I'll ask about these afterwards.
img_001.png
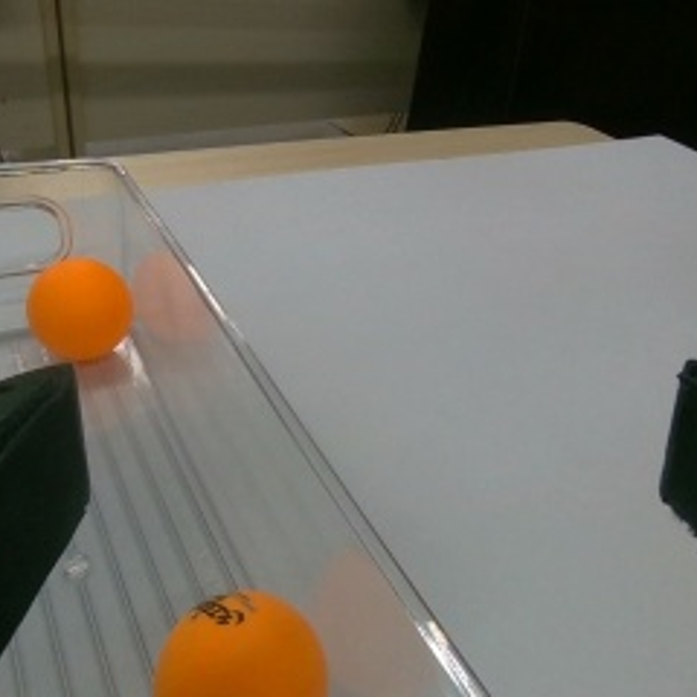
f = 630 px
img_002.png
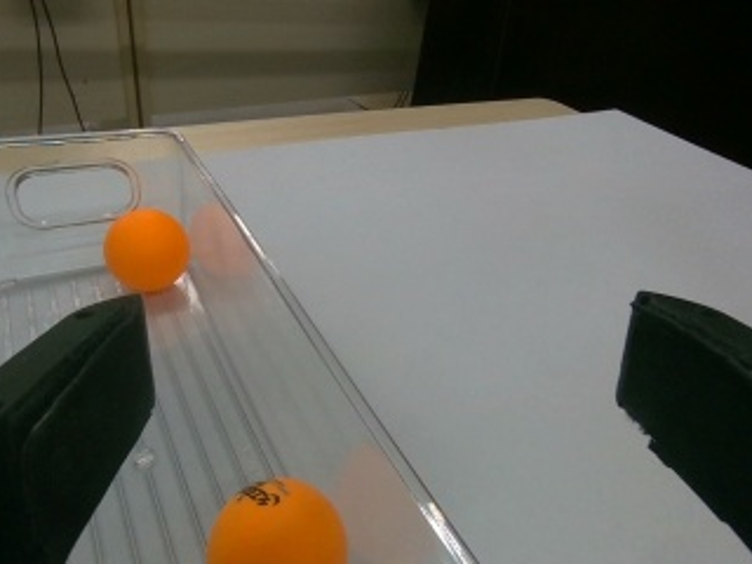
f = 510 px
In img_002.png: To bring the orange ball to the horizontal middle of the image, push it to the right.
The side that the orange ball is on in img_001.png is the left.
